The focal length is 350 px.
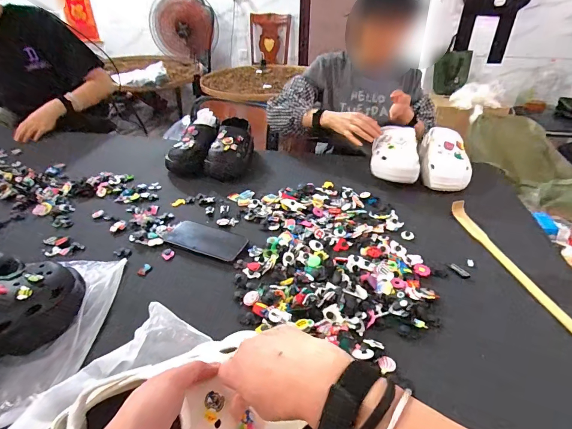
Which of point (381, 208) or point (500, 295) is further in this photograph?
point (381, 208)

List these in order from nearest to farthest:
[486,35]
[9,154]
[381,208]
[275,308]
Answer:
[275,308], [381,208], [9,154], [486,35]

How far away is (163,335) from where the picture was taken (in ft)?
1.431

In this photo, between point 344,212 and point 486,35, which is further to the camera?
point 486,35

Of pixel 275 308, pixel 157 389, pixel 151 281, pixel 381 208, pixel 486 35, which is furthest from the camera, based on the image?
pixel 486 35

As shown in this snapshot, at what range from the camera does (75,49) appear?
1.293 meters

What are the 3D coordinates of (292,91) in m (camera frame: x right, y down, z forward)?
(0.021, -0.379, 1.088)

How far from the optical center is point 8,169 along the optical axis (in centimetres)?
89.0

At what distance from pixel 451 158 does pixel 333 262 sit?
46.5 centimetres

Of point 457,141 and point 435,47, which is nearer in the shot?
point 457,141

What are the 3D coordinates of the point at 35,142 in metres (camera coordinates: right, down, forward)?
(-0.785, -0.226, 1.085)

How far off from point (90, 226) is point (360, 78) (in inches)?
35.65

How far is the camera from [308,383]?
0.847 feet

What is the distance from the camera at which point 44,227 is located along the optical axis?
74.6 centimetres

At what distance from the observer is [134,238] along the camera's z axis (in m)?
0.691

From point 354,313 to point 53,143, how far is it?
1.143 metres

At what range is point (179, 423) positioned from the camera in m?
0.312

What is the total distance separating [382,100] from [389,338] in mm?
856

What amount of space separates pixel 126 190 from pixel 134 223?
0.148 metres

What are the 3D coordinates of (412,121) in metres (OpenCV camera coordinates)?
(0.406, -0.297, 1.136)

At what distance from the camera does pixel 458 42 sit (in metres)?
2.430

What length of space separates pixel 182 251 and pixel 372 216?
0.407 meters

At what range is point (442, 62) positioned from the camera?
247.9 cm
